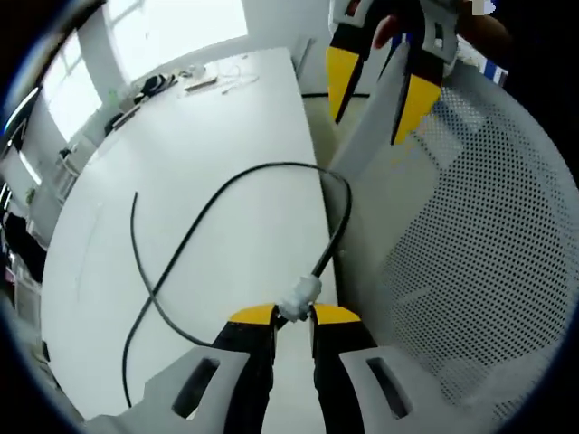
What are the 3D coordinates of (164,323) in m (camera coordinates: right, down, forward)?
(-0.180, 0.147, 0.193)

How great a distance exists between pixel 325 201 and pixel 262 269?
0.138 meters

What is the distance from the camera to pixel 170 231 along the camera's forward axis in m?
0.270

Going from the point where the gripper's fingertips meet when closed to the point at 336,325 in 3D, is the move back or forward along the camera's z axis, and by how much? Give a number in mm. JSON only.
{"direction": "back", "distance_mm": 37}

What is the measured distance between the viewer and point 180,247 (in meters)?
0.251

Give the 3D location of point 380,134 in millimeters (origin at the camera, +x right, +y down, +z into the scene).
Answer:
(97, -93, 181)

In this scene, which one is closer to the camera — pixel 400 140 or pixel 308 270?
pixel 400 140

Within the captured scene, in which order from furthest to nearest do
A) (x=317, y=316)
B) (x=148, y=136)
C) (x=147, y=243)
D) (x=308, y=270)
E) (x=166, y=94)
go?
(x=166, y=94)
(x=148, y=136)
(x=147, y=243)
(x=308, y=270)
(x=317, y=316)

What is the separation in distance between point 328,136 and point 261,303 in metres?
1.666

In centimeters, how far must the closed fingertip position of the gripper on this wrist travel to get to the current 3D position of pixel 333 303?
10.3

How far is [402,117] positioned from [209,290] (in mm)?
264

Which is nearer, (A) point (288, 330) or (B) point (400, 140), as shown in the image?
(B) point (400, 140)

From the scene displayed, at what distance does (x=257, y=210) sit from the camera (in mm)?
276

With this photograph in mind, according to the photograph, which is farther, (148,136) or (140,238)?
(148,136)

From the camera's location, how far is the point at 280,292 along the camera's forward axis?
213mm

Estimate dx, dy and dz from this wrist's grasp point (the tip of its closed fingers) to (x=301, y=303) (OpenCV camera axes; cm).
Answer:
(0.2, -0.6, -0.6)

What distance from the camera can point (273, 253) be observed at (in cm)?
23.9

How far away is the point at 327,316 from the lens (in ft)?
0.293

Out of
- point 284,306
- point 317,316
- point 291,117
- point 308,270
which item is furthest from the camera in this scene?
point 291,117

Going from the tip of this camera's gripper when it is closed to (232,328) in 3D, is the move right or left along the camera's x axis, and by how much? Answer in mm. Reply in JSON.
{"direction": "left", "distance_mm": 31}

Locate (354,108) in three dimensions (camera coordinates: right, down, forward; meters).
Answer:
(0.700, -1.248, 1.851)

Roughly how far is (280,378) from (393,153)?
0.273 meters

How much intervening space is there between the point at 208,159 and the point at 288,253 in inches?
10.27

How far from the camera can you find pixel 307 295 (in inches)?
4.43

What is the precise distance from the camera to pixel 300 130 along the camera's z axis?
373mm

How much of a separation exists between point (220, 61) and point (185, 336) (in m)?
1.768

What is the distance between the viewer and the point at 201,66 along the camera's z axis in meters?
0.896
